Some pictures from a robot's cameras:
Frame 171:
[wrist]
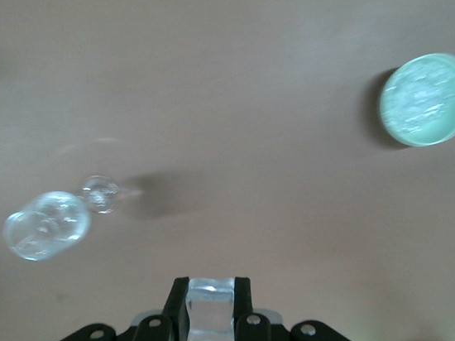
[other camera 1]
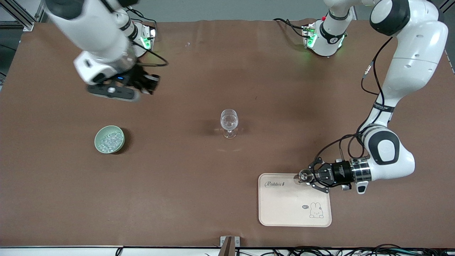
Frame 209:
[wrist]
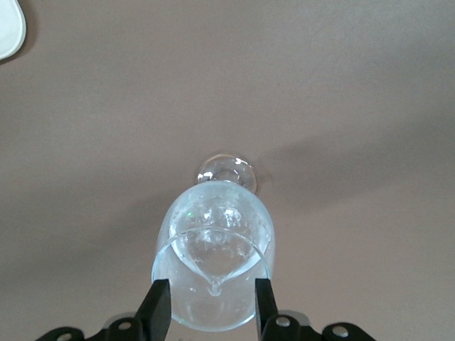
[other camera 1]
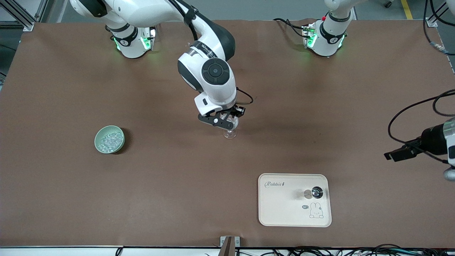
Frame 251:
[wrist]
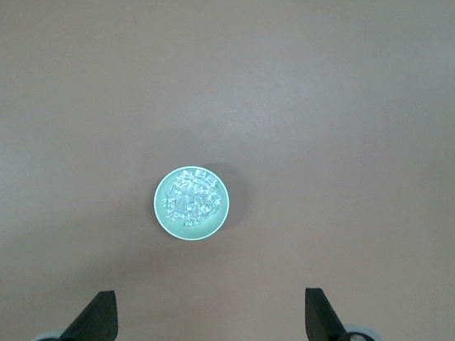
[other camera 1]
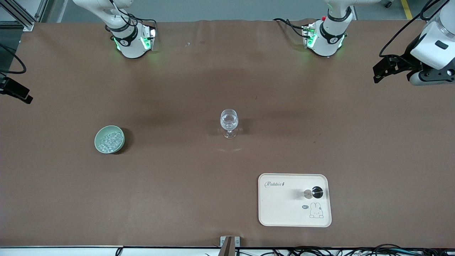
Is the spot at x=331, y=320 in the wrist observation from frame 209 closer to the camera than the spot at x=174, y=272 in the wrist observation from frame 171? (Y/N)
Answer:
Y
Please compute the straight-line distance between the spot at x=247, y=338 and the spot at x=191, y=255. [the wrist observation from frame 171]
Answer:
approx. 19.9 inches
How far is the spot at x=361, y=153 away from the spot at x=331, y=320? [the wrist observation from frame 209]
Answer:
approx. 8.5 inches
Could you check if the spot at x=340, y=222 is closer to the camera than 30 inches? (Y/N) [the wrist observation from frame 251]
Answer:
Y
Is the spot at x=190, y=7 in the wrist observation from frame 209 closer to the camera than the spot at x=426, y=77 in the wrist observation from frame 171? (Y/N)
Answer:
Y
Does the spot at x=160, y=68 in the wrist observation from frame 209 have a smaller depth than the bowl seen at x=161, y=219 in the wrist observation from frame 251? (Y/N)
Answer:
Y
